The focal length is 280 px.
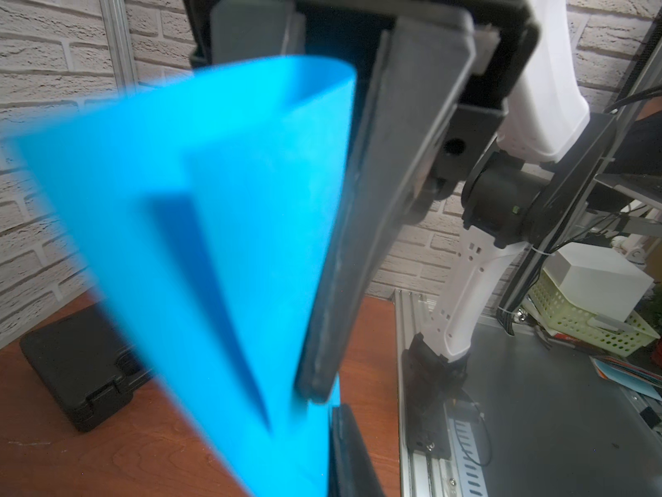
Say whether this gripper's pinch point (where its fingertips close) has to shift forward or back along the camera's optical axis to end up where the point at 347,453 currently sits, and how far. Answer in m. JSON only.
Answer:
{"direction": "back", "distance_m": 0.026}

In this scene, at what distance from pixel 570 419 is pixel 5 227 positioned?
1.105 m

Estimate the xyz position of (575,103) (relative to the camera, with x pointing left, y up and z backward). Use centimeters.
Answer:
(-21.6, 12.0, -25.0)

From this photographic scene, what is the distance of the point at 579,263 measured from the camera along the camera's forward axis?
2.173ft

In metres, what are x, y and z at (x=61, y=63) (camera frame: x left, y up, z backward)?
(0.516, 0.332, -0.544)

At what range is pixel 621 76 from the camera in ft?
1.681

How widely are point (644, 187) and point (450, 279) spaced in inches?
16.74

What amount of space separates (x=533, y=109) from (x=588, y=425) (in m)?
0.628

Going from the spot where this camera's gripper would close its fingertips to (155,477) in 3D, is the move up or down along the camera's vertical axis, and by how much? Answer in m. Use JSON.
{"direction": "down", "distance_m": 0.233}

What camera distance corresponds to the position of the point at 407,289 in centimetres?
78.3

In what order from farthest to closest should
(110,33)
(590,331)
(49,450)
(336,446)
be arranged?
(590,331)
(110,33)
(49,450)
(336,446)

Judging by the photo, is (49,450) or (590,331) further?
(590,331)

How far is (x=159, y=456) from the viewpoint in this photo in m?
0.384

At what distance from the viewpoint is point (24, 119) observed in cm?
50.2

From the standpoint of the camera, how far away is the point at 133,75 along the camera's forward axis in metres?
0.664

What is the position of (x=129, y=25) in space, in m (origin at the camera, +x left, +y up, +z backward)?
(0.439, 0.453, -0.622)

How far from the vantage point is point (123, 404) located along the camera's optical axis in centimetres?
42.4

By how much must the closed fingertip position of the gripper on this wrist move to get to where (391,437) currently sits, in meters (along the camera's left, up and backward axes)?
(-0.100, -0.241, -0.362)

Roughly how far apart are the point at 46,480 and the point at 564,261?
1.021 metres

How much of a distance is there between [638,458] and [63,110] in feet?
4.119

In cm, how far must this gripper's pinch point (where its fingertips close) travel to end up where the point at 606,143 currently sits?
35.9

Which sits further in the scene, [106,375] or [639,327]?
[639,327]

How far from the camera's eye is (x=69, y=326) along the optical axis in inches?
18.32

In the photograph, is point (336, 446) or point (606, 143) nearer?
point (336, 446)

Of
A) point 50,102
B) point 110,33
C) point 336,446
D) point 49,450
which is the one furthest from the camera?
point 110,33

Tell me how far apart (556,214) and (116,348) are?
0.626m

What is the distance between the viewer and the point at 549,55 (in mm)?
207
